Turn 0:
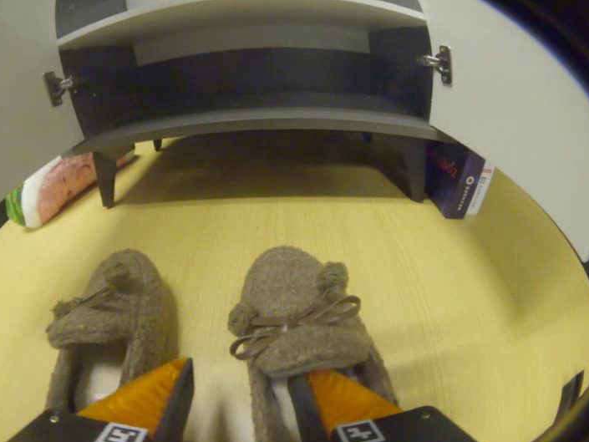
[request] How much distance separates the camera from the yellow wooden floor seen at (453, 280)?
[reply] From the viewpoint of this photo, the yellow wooden floor seen at (453, 280) is 0.239 m away.
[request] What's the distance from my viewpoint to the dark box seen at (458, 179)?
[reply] In this image, the depth of the dark box seen at (458, 179) is roughly 0.295 m.
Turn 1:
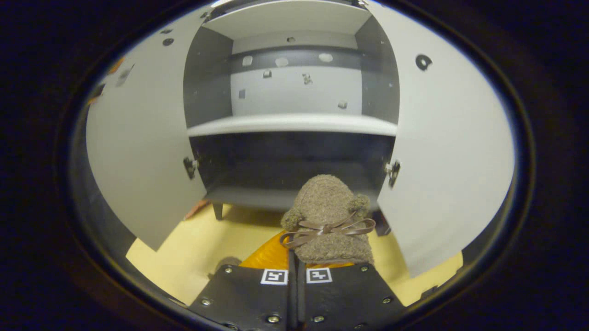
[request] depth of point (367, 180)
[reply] From where the picture was taken, point (367, 180) is about 0.390 m away.
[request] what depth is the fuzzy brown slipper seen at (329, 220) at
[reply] From the viewpoint of this photo, the fuzzy brown slipper seen at (329, 220) is 0.128 m away.
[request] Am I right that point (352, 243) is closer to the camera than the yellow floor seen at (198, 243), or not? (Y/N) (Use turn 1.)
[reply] Y
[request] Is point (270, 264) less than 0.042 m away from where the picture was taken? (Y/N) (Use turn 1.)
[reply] N
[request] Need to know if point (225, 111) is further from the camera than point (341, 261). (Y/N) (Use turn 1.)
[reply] Y
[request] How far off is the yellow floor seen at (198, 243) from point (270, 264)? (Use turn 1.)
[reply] Going straight from point (270, 264) to the yellow floor seen at (198, 243) covers 0.377 m.
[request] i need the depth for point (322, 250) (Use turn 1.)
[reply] The depth of point (322, 250) is 0.093 m.
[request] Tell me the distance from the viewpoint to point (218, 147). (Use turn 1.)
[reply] The range from the camera to point (218, 147) is 0.412 m.
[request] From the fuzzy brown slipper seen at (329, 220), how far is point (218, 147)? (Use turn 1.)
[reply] The distance of the fuzzy brown slipper seen at (329, 220) from point (218, 147) is about 0.416 m.
